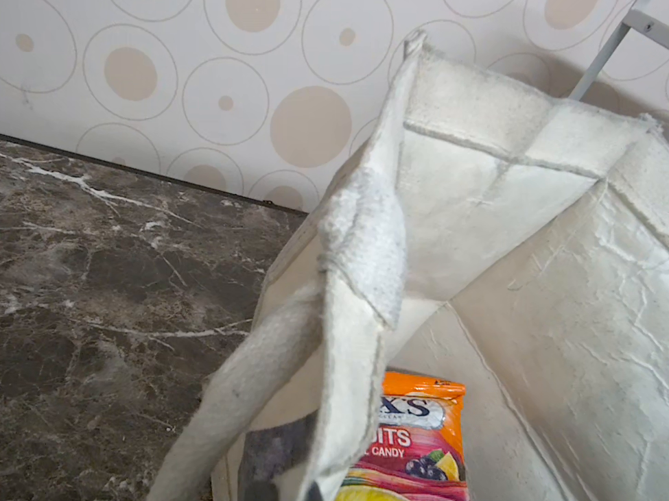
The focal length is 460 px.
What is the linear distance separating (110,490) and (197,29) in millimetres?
423

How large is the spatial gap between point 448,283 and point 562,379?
0.275 ft

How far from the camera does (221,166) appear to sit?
59.2 cm

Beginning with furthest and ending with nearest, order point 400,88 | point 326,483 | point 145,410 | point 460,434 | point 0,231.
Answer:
point 0,231
point 145,410
point 460,434
point 400,88
point 326,483

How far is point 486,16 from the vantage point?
53.9 cm

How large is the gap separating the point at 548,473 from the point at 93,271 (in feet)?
1.28

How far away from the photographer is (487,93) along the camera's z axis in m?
0.20

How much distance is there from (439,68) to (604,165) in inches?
4.87

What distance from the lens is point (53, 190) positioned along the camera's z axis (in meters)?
0.46

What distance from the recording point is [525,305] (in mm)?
301

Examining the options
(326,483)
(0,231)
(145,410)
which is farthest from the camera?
(0,231)

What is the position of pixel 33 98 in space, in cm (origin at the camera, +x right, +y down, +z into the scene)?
(-35.0, -16.5, 49.2)

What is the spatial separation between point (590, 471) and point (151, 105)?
520 mm

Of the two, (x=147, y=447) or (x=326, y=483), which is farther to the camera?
(x=147, y=447)

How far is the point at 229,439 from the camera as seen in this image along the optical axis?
3.75 inches

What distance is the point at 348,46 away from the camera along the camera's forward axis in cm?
53.1

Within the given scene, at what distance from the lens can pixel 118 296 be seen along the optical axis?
40.3 centimetres

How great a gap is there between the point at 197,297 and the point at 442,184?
290mm

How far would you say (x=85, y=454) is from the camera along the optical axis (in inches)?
12.00

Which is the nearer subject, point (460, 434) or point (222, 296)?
point (460, 434)

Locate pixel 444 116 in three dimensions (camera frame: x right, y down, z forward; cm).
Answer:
(4.5, -5.4, 20.2)

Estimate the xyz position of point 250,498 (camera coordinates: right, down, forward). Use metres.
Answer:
(-0.016, 0.043, 0.085)
